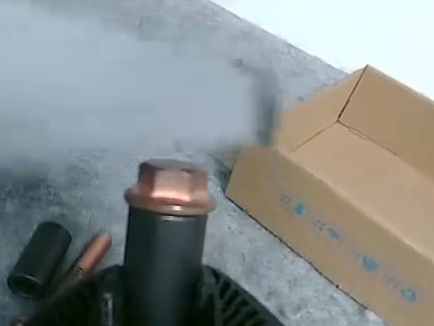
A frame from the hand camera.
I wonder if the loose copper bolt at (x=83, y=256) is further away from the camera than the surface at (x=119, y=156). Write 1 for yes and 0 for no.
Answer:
0
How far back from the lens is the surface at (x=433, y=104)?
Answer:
35.4 cm
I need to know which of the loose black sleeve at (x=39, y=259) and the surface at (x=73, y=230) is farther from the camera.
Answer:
the surface at (x=73, y=230)
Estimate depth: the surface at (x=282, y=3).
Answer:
49.1 cm
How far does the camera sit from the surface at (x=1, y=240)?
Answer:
23.8 cm
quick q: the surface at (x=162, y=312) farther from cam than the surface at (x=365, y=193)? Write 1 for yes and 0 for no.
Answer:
0
